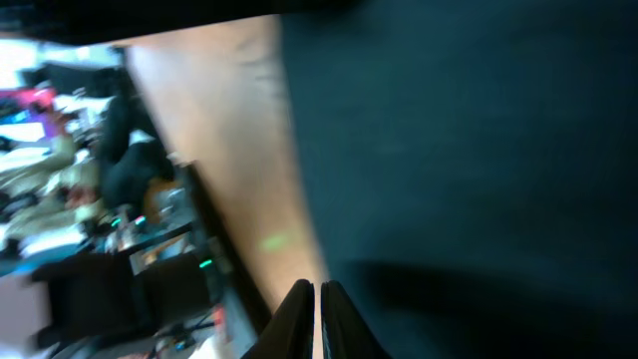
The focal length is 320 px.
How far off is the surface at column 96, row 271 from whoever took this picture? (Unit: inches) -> 9.7 in or so.
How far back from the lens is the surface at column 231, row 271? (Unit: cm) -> That's 30.1 cm.
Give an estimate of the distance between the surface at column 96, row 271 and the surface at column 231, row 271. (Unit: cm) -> Approximately 10.7 cm.
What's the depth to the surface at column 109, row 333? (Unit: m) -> Roughly 0.238 m.
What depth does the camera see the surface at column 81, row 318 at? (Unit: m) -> The surface at column 81, row 318 sits about 0.228 m away.
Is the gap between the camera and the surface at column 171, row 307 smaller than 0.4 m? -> yes
